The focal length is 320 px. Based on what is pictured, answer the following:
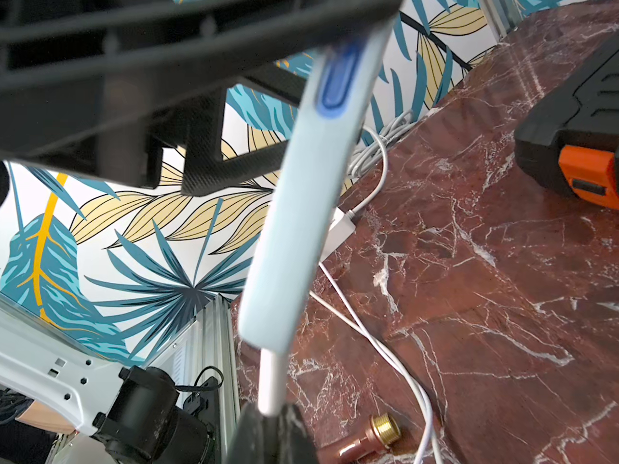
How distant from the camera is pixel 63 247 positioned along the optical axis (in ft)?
1.83

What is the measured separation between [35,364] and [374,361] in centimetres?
34.2

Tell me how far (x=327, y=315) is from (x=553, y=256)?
0.793 ft

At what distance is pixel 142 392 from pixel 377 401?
0.25 metres

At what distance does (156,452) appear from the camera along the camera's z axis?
1.126 feet

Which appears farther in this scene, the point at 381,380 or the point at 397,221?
the point at 397,221

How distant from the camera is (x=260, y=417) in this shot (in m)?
0.08

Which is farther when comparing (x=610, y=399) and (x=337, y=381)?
(x=337, y=381)

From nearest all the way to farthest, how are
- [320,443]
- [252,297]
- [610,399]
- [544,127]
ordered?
1. [252,297]
2. [610,399]
3. [544,127]
4. [320,443]

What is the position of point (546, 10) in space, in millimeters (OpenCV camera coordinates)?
(365, -322, 562)

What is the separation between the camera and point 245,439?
0.247 ft

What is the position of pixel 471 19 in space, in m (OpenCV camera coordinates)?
(0.290, -0.360, 0.638)

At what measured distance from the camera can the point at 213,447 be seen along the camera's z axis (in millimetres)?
394

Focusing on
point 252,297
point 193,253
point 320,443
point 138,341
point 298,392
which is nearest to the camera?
point 252,297

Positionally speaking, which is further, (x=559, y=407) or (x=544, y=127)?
(x=544, y=127)

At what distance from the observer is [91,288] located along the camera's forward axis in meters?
0.60

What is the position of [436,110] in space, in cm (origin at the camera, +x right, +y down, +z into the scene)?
(21.1, -19.4, 58.8)

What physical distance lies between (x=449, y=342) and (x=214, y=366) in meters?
0.34

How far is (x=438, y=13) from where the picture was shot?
24.20 inches

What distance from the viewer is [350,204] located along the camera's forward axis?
57.4 cm

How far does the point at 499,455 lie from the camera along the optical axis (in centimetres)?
24.4

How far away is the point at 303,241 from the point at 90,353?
388 millimetres

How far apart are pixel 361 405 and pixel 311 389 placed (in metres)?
0.07
